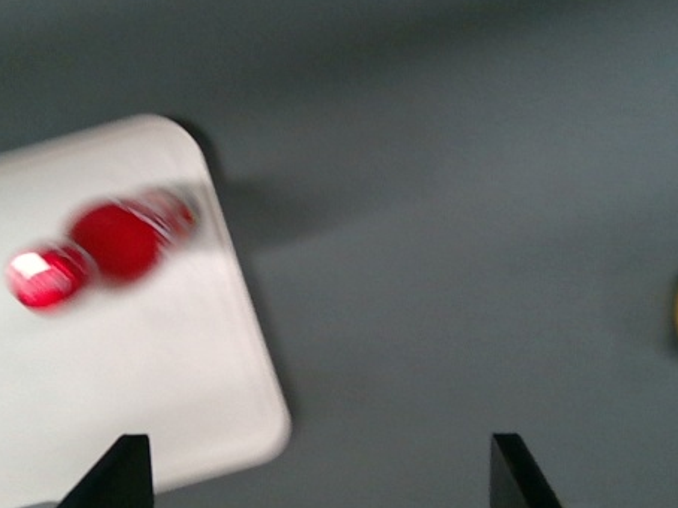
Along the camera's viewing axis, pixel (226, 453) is 44 centimeters out.
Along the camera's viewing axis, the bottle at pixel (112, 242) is 28 centimeters out.
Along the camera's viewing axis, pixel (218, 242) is 41 centimeters out.
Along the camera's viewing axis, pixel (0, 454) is 44 centimeters out.
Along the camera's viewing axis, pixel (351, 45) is 39 centimeters out.
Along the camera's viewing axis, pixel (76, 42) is 39 centimeters out.
